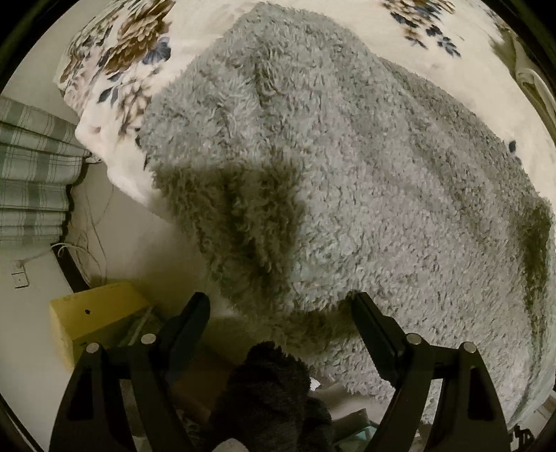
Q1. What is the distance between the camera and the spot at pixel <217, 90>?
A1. 85 mm

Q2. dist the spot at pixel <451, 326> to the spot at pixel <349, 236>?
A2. 109 mm

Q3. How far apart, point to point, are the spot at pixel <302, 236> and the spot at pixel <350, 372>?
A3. 89 mm

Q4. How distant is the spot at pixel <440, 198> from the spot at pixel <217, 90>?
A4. 137 mm

